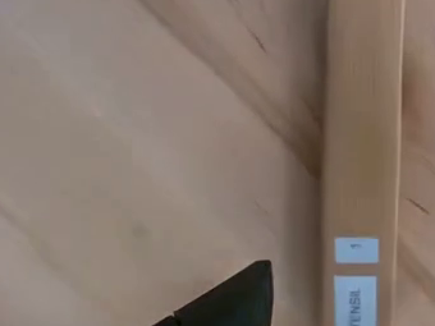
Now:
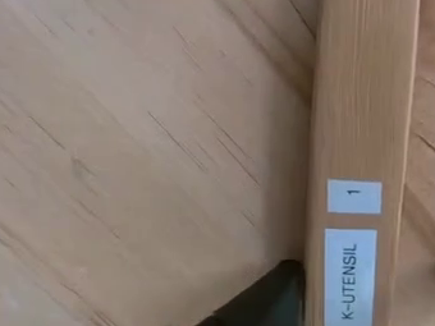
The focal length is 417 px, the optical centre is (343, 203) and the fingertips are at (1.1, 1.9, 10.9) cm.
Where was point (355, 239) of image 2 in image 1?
[358, 284]
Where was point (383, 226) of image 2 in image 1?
[381, 273]
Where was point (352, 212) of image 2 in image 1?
[355, 262]
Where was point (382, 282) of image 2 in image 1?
[383, 318]
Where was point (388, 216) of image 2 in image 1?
[385, 264]
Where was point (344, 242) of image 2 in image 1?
[350, 286]
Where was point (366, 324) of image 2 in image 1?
out of view
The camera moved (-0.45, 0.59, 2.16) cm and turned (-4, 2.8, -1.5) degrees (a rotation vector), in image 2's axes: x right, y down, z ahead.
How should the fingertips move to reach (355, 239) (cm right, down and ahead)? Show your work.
Match in image 1: (358, 284)
Lens distortion: small
Corrected for the turn = (358, 284) rotated by (4, -2.8, 1.5) degrees = (336, 254)
Disparity in x = 336 − 355 = -19 px
Pixels from centre = 336 − 343 = -7 px
Depth = (focal length × move right − pixels from centre × move ahead) / disparity = (417 × (-0.45) − (-7) × 2.16) / (-19) = (-187.65 − (-15.12)) / (-19) = -172.53 / (-19) = 9.1 cm
Right of the camera = (x − centre x) × depth / focal length = (355 − 343) × 9.1 / 417 = 0.3 cm
Down from the camera = (y − centre y) × depth / focal length = (239 − 203) × 9.1 / 417 = 0.8 cm
From the fingertips = (right, down, depth) − fingertips = (0.3, 0.8, 9.1) − (1.1, 1.9, 10.9) = (-0.8, -1.1, -1.8) cm
Between the fingers? maybe
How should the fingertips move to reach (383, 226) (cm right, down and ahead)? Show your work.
Match in image 1: (381, 273)
Lens distortion: small
Corrected for the turn = (381, 273) rotated by (4, -2.8, 1.5) degrees = (359, 244)
Disparity in x = 359 − 383 = -24 px
Pixels from centre = 359 − 343 = 16 px
Depth = (focal length × move right − pixels from centre × move ahead) / disparity = (417 × (-0.45) − 16 × 2.16) / (-24) = (-187.65 − 34.56) / (-24) = -222.21 / (-24) = 9.3 cm
Right of the camera = (x − centre x) × depth / focal length = (383 − 343) × 9.3 / 417 = 0.9 cm
Down from the camera = (y − centre y) × depth / focal length = (226 − 203) × 9.3 / 417 = 0.5 cm
From the fingertips = (right, down, depth) − fingertips = (0.9, 0.5, 9.3) − (1.1, 1.9, 10.9) = (-0.2, -1.4, -1.6) cm
Between the fingers? no
